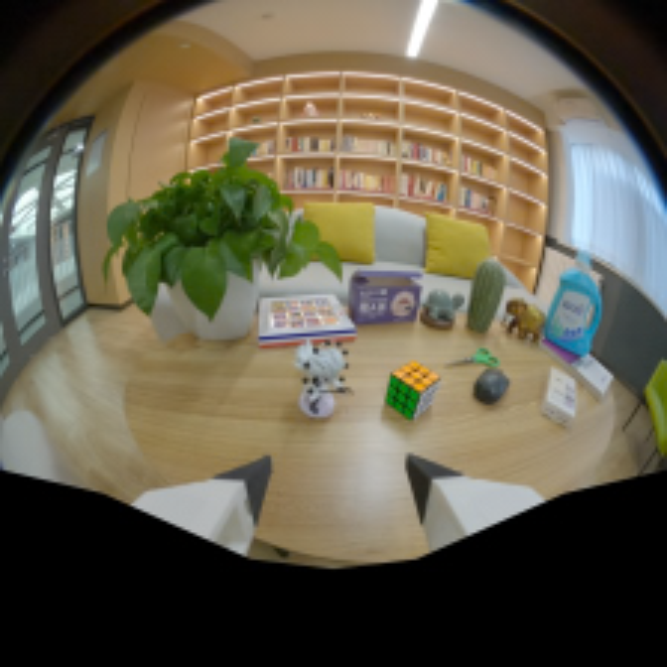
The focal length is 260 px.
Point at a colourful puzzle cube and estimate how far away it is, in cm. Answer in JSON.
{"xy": [412, 391], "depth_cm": 32.1}
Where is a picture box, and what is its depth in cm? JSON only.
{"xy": [305, 317], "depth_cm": 54.4}
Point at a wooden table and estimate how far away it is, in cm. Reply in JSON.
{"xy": [180, 433], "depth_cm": 28.7}
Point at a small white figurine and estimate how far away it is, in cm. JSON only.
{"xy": [320, 376], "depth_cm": 31.8}
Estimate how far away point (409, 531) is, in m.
0.196
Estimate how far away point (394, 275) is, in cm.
54.7
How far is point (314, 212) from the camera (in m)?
1.270
